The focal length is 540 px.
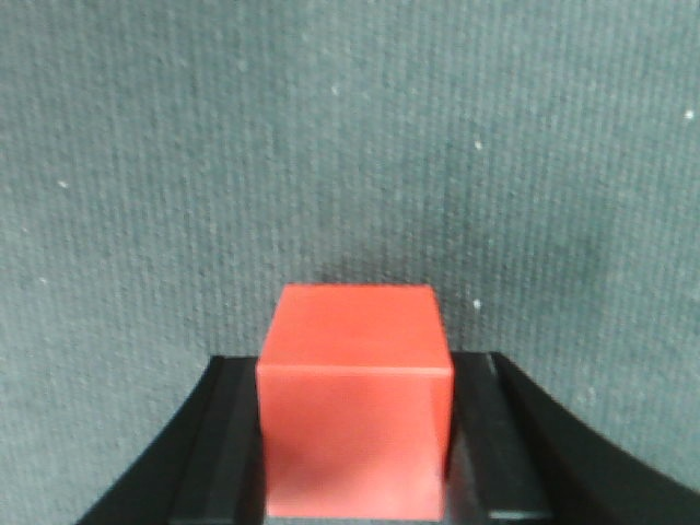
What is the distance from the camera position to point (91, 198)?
5.02 inches

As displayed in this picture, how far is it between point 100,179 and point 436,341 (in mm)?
86

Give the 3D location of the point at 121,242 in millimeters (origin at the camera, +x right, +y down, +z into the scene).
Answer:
(-55, 0, 131)

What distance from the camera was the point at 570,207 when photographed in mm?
125

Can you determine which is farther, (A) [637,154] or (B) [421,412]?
(A) [637,154]

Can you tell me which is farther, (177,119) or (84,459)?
(84,459)

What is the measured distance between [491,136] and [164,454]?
0.298 ft

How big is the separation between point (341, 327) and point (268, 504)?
3.4 cm

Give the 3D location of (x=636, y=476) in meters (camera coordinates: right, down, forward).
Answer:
(0.036, 0.030, 0.069)

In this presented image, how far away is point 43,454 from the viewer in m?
0.146

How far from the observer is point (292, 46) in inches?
4.55

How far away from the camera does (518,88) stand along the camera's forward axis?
0.388 feet

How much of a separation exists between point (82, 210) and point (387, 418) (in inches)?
3.44

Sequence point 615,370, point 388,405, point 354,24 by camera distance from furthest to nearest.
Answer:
point 615,370 → point 354,24 → point 388,405

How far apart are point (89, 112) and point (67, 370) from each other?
6.7 centimetres

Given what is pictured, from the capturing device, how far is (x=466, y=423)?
0.290 feet

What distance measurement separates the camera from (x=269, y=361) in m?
0.092

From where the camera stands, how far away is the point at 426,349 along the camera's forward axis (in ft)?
0.312

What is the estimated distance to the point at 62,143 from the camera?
0.123m

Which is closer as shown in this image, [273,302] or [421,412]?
[421,412]

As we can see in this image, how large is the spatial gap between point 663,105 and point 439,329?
2.77 inches

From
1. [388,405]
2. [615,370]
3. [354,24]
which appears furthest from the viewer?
[615,370]

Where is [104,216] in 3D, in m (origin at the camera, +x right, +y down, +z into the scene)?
(-0.059, -0.007, 0.129)
